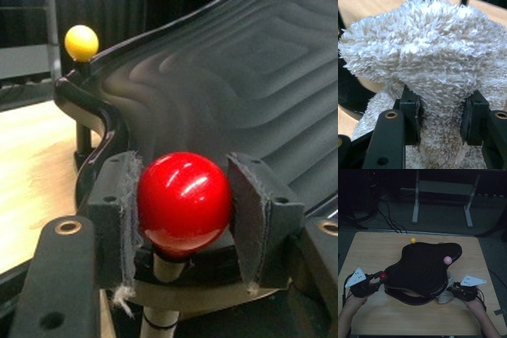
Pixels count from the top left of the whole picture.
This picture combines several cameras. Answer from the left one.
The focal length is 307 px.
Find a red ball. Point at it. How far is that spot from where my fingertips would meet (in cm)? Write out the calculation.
Where the fingertips would meet: at (180, 189), depth ≈ 11.4 cm
Red ball: at (182, 202), depth ≈ 8.7 cm
Ahead = object depth - fingertip depth = 8.7 - 11.4 = -2.7 cm
Right of the fingertips ≈ -0.1 cm
Down from the fingertips ≈ 0.2 cm
Distance = sqrt(ahead^2 + right^2 + down^2) = sqrt((-2.7)^2 + (-0.1)^2 + 0.2^2) = 2.7 cm
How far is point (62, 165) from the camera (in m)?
0.35
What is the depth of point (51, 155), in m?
0.37
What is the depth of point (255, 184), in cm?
8.2
